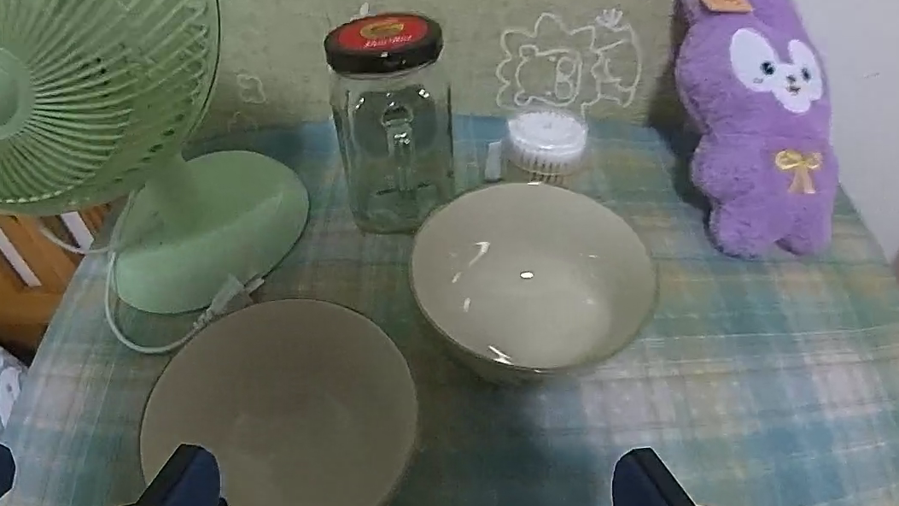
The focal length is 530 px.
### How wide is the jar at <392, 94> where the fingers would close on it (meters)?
0.070 meters

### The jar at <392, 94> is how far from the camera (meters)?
0.285 meters

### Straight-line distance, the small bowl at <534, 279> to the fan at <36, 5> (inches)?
11.2 inches

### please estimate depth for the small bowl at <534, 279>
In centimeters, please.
29.6 centimeters

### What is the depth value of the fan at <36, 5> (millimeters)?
139 millimeters

